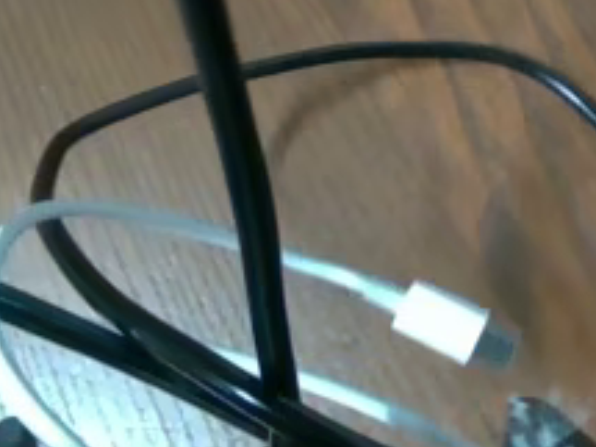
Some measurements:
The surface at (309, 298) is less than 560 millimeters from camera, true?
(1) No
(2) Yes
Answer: 2
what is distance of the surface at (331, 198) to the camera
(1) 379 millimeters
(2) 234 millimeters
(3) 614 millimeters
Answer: 2
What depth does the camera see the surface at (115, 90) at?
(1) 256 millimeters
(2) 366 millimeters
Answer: 1
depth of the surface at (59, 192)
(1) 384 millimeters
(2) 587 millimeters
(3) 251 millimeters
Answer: 3
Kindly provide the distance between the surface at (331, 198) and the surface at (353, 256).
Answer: 17 millimeters
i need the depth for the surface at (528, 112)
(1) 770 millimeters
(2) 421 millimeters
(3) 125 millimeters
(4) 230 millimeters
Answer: 4
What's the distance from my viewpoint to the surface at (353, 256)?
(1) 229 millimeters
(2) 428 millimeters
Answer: 1
